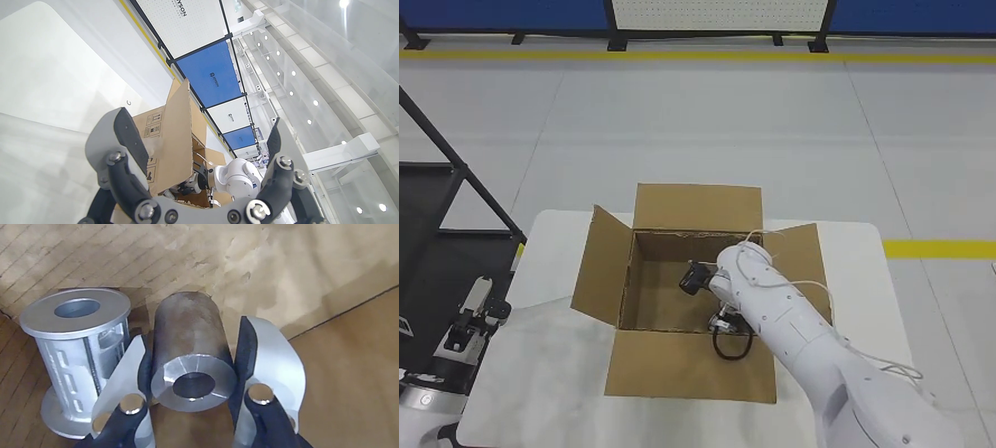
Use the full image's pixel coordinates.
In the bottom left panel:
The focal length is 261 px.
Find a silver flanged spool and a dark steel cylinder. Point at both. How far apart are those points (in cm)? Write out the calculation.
Silver flanged spool: pixel (76, 344), depth ≈ 10.3 cm
Dark steel cylinder: pixel (189, 348), depth ≈ 10.5 cm
Difference in the image plane ≈ 4.5 cm
Depth difference = 10.5 - 10.3 = 0.2 cm
Distance = √(difference in the image plane² + depth difference²) = √(4.5² + 0.2²) = 4.5 cm
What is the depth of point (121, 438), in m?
0.074
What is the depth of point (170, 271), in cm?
13.3
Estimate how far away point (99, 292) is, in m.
0.129
